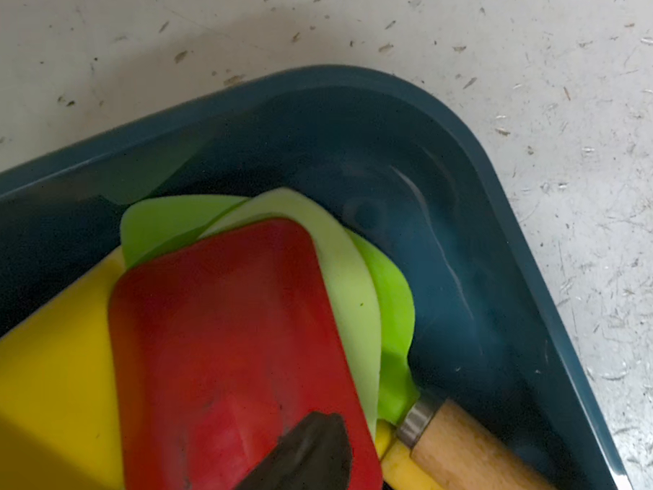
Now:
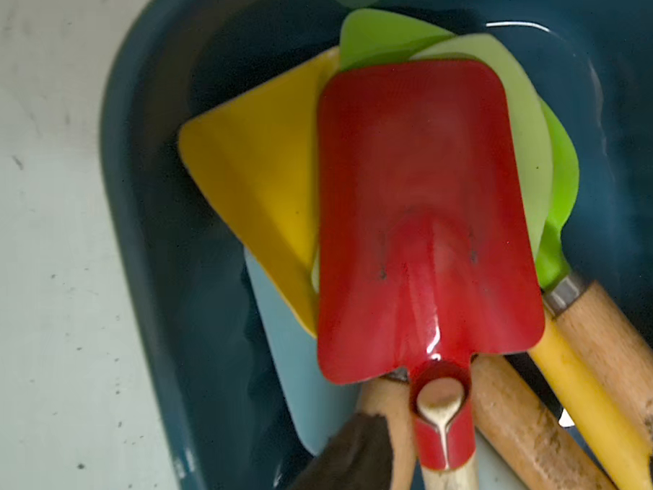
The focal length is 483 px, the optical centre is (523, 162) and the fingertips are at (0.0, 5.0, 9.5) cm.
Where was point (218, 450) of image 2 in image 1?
out of view
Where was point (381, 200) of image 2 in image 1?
[182, 399]
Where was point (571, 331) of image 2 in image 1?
[426, 465]
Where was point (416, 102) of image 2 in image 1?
[212, 281]
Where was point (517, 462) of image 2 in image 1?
out of view
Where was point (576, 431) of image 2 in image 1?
out of view
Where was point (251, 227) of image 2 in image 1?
[30, 485]
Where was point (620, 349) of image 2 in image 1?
[476, 470]
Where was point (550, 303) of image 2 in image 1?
[401, 438]
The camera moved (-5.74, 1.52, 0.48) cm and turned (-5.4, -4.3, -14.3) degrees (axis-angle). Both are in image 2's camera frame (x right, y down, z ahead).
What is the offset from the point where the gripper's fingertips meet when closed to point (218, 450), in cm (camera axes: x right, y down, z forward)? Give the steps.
Match in image 1: out of view, so can't triangulate
Depth: about 13.5 cm
Right of the camera: about -8.5 cm
Down from the camera: about 7.6 cm
From the fingertips = (right, down, depth) - fingertips = (-8.5, 7.6, 13.5) - (0.0, 5.0, 9.5) = (-8.5, 2.6, 4.0) cm
Between the fingers? no
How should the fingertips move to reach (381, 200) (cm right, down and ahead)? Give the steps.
Match in image 1: (182, 399)
Lens distortion: small
Without the rotation = (182, 399) rotated by (5.4, 4.3, 14.3) degrees = (205, 257)
Shift in x = 205 - 381 = -176 px
Pixels from centre = 205 - 523 = -318 px
Depth = (focal length * move right - pixels from centre * move ahead) / shift = (483 * (-5.74) - (-318) * 0.48) / (-176) = (-2772.42 - (-152.64)) / (-176) = -2619.78 / (-176) = 14.9 cm
Right of the camera = (x - centre x) * depth / focal length = (381 - 523) * 14.9 / 483 = -4.4 cm
Down from the camera = (y - centre y) * depth / focal length = (200 - 162) * 14.9 / 483 = 1.2 cm
From the fingertips = (right, down, depth) - fingertips = (-4.4, 1.2, 14.9) - (0.0, 5.0, 9.5) = (-4.4, -3.8, 5.4) cm
Between the fingers? no
